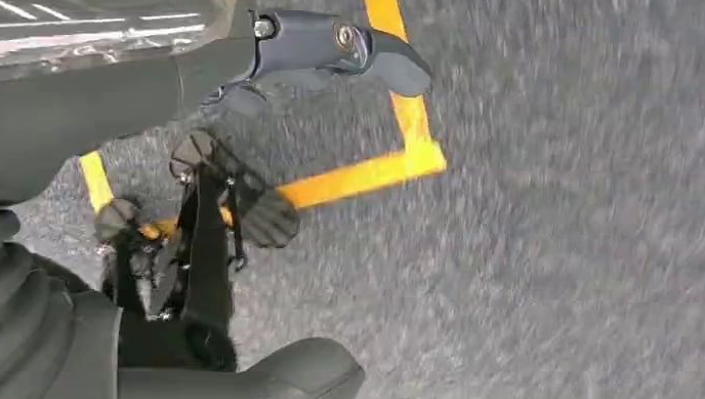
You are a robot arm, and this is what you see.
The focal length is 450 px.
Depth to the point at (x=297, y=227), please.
59.3 cm
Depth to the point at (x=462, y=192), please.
56.8 cm
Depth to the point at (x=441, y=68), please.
52.0 cm
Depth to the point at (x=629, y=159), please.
54.6 cm
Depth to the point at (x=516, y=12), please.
49.6 cm
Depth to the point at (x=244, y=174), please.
57.3 cm
